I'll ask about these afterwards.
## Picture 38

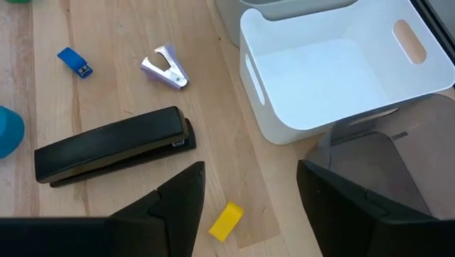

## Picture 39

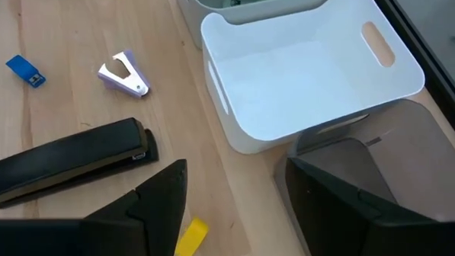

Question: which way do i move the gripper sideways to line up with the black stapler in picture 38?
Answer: Left.

